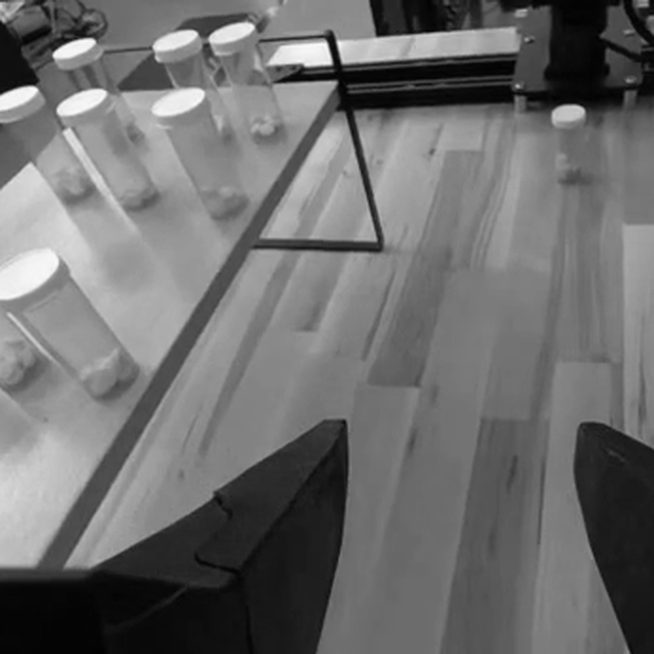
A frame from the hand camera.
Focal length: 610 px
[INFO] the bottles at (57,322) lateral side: left
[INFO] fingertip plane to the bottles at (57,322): 111 millimeters
